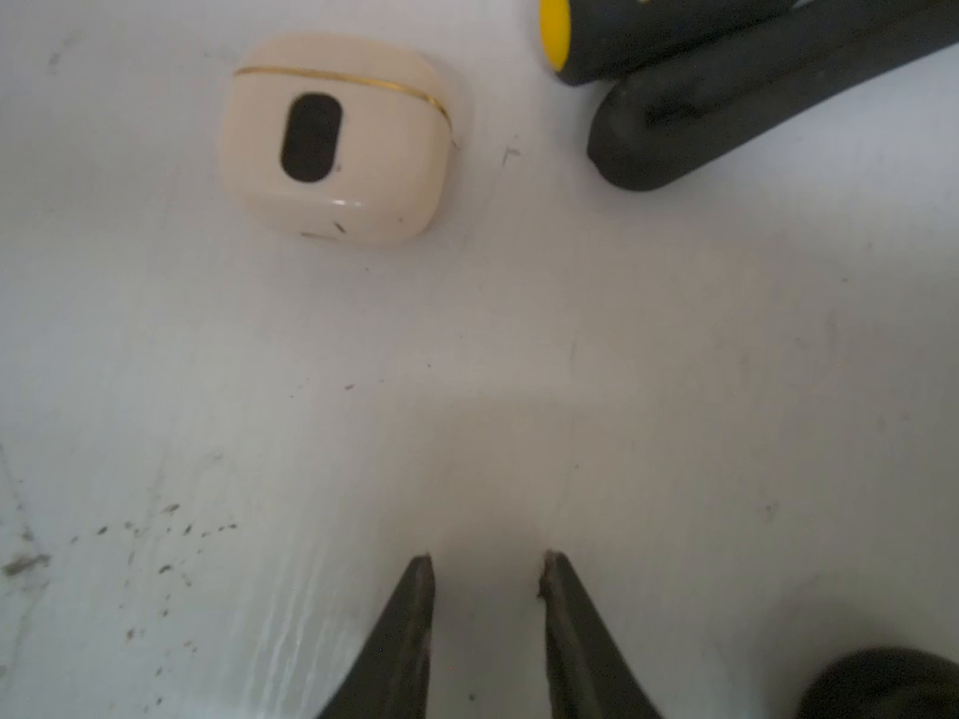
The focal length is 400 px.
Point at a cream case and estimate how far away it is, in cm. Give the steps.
Location: (335, 126)
Edges: (223, 119), (447, 156)
Size in pixels = sqrt((447 - 223)**2 + (156 - 119)**2) = 227 px
Real size ~ 5.1 cm
Depth = focal length * real size / size in pixels = 400 * 5.1 / 227 = 9.0 cm
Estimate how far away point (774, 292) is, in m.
0.103
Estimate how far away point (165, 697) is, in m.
0.096
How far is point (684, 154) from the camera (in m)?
0.099
